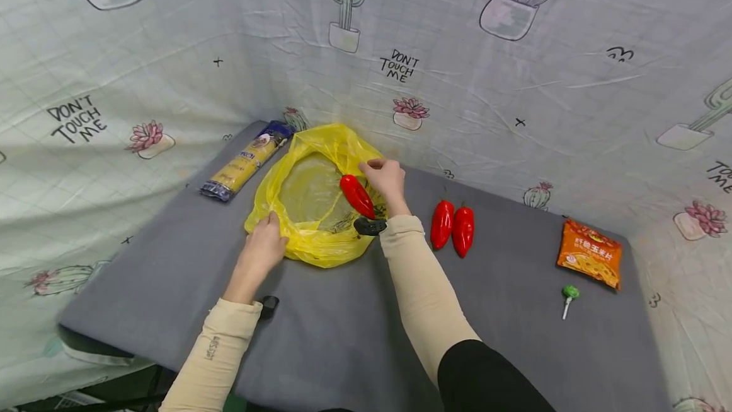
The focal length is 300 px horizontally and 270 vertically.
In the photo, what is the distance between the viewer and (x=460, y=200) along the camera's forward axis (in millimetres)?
719

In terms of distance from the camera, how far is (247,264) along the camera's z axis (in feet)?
1.419

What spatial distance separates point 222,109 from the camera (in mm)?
638

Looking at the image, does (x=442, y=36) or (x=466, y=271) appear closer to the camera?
(x=442, y=36)

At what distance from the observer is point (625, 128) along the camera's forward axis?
537mm

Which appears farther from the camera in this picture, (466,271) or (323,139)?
(323,139)

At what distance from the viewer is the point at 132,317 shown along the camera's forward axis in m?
0.462

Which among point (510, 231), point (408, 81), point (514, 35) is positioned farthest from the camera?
point (510, 231)

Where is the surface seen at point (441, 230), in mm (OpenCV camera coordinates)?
(162, 59, 635)

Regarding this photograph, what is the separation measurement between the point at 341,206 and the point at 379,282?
0.660ft

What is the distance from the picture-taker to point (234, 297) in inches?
15.96

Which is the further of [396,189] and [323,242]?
[323,242]

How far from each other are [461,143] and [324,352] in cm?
54.2

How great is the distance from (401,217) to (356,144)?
27.7 centimetres

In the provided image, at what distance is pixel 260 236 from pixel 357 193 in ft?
0.834

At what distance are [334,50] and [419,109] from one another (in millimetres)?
214

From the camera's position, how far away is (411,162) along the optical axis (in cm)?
76.9

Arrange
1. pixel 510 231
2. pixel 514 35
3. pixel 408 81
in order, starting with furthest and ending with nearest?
pixel 510 231
pixel 408 81
pixel 514 35

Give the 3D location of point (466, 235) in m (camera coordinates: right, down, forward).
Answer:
(0.215, 0.069, 0.633)

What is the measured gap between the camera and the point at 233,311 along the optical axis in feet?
1.296

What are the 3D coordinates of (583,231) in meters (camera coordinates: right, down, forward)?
(0.513, 0.065, 0.702)

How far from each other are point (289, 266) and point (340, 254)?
98 mm

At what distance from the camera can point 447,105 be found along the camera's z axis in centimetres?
60.9
